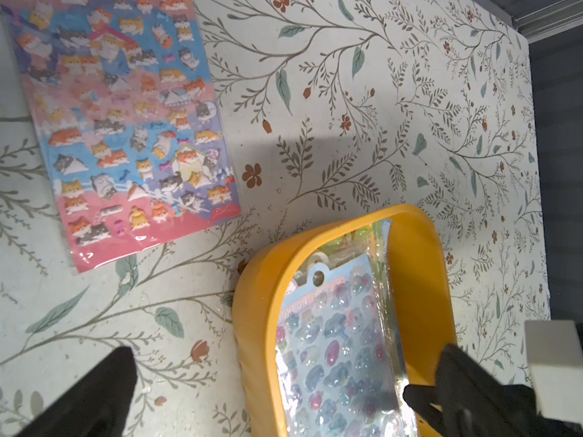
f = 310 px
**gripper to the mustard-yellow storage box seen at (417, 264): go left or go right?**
right

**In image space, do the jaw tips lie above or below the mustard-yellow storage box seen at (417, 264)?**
below

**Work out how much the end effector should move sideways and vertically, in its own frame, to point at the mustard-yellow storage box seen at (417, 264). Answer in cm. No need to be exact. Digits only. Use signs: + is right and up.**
[10, -7]

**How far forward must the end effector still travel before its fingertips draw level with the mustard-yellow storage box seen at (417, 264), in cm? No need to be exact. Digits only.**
13

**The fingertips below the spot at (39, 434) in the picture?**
no

